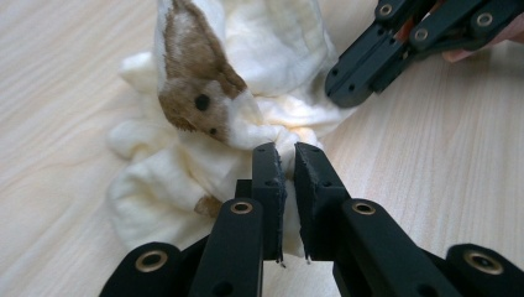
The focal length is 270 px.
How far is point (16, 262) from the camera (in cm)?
10.9
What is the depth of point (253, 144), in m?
0.096
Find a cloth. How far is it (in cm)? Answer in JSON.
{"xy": [228, 78], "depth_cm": 8.3}
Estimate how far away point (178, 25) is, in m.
0.077
